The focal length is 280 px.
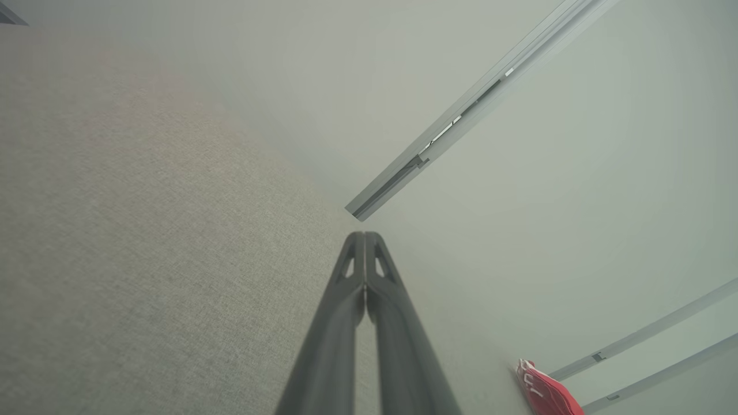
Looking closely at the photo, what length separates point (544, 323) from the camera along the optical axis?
3.078 feet

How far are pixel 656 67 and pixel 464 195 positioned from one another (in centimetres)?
49.8

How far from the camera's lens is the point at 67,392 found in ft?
0.374

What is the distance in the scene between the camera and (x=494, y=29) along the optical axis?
0.571 meters

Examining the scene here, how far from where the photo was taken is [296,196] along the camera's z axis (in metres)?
0.351

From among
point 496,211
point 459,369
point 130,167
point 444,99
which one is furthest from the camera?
point 496,211

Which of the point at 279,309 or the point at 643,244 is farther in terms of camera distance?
the point at 643,244

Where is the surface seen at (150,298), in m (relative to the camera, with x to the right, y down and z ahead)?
(-0.126, 0.046, 0.160)

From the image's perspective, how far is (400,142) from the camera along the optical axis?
2.267ft

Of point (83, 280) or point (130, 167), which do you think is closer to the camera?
point (83, 280)

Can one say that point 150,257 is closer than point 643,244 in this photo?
Yes

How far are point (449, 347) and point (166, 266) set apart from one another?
334 millimetres

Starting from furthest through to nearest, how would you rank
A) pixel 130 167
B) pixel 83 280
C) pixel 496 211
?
pixel 496 211 > pixel 130 167 > pixel 83 280

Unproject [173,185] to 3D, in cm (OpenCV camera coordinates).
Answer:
(-15.7, -2.7, 22.4)

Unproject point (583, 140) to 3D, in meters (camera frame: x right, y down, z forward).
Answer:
(0.523, -0.192, 0.668)

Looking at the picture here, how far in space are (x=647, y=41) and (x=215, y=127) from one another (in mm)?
862

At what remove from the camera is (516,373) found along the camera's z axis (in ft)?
1.607

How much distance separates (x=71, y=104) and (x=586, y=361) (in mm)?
1444

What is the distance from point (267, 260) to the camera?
0.790ft

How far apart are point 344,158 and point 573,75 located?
554mm

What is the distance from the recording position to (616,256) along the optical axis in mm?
804

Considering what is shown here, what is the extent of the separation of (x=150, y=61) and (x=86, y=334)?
34.7cm

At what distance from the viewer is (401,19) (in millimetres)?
571
